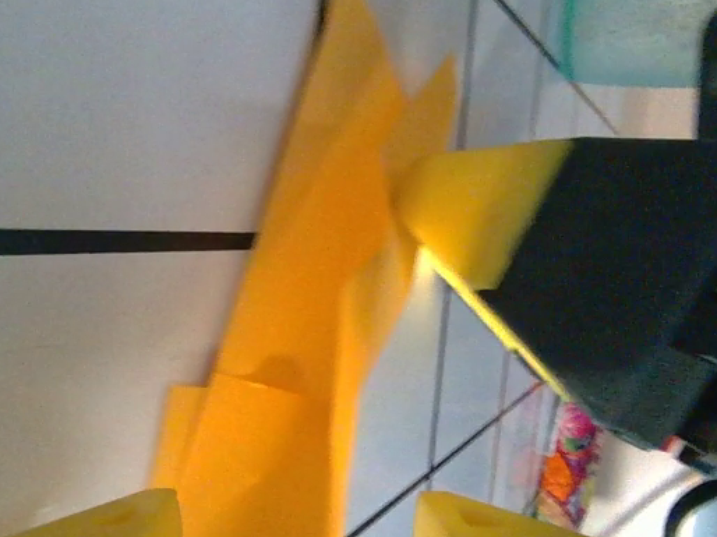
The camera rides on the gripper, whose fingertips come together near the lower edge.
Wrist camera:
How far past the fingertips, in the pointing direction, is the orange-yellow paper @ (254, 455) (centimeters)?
3.4 cm
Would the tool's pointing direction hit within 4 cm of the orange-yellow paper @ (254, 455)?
yes
